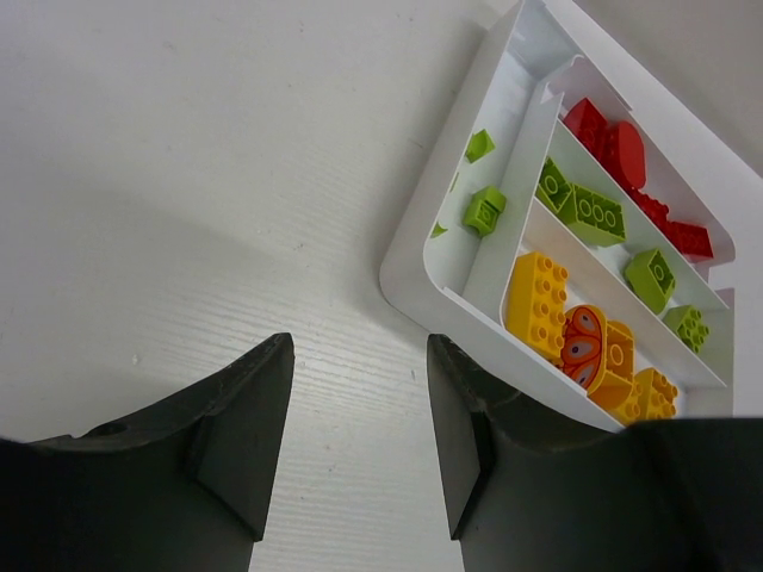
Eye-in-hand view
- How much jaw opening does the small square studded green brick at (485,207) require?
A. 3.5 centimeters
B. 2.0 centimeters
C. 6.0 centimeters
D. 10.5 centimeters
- B. 2.0 centimeters
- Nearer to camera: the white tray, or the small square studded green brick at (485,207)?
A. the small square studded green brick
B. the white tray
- A. the small square studded green brick
